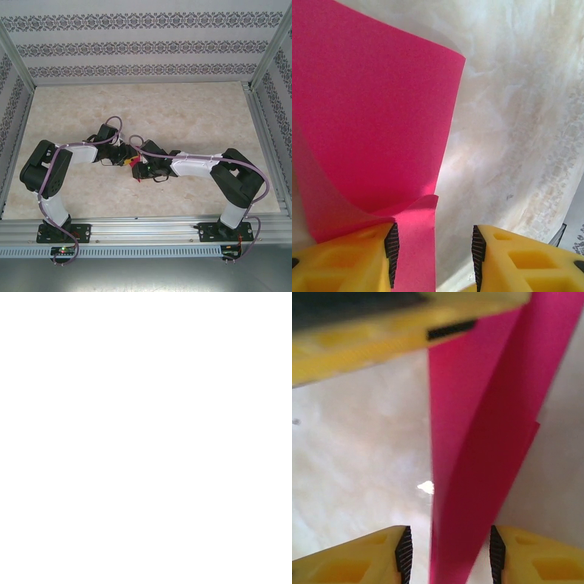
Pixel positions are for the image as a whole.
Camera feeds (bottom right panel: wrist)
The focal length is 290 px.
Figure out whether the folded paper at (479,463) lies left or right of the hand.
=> right
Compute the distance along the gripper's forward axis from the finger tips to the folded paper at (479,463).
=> approx. 0.8 in
